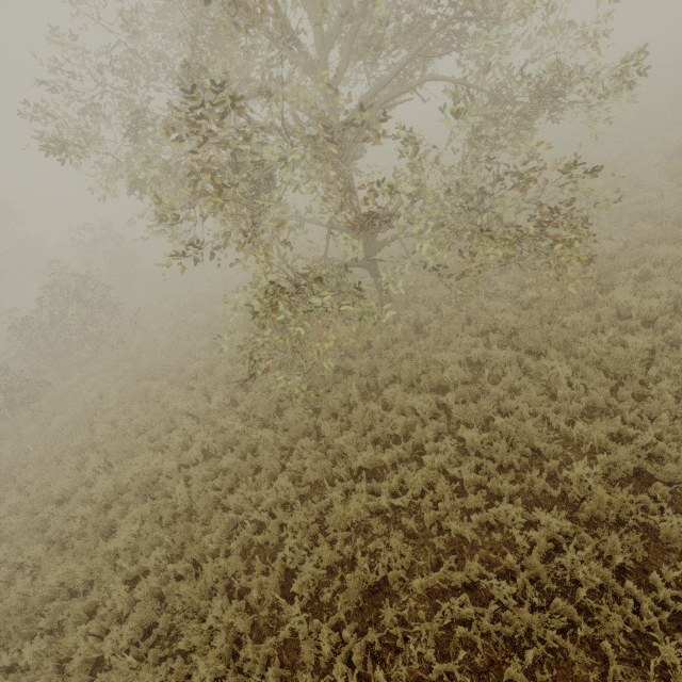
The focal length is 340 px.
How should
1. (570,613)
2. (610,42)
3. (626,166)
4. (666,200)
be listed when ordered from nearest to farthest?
(570,613), (666,200), (626,166), (610,42)

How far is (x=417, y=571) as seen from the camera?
5.55 metres

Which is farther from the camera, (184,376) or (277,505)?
(184,376)

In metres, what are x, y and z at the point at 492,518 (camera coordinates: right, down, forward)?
(2.53, 2.96, 5.68)

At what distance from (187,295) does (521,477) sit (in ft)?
52.5

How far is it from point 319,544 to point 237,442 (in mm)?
3572

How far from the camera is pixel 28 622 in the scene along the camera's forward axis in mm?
6844

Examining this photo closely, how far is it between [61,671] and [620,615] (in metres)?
8.93

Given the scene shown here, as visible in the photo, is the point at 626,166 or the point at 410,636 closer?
the point at 410,636

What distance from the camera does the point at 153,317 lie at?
17.0 m

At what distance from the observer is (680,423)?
18.8ft

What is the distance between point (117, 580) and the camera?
641cm

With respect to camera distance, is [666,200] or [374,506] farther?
[666,200]

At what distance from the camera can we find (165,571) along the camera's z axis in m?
6.49

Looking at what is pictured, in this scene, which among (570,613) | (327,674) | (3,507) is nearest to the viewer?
(570,613)

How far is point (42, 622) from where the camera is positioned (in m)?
6.56

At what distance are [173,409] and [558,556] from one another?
396 inches

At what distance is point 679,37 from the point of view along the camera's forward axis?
30.1 m

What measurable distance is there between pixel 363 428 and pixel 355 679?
166 inches

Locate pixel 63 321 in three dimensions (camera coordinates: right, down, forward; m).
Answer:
(-11.77, -0.84, 14.45)

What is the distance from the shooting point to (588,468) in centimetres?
540

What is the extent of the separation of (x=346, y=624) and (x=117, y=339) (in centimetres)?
1611
